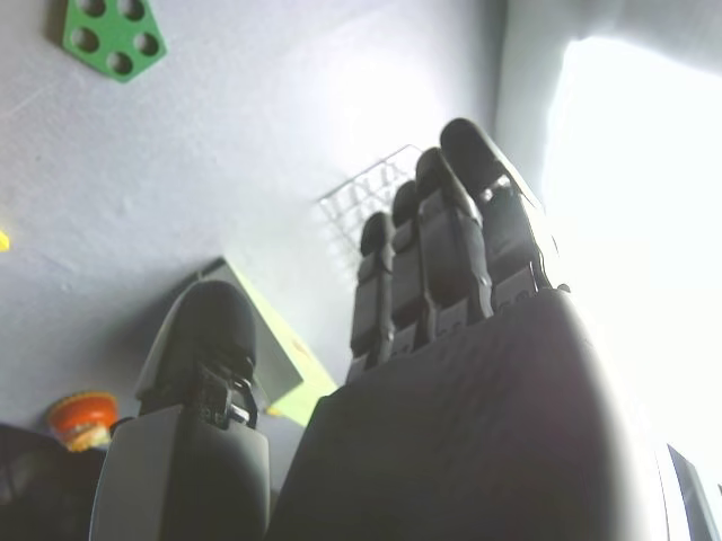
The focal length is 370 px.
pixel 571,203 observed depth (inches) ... 17.5
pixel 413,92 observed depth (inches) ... 14.1
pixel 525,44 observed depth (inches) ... 14.1
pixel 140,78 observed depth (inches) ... 8.9
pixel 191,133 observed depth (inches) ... 10.3
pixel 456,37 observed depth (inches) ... 13.7
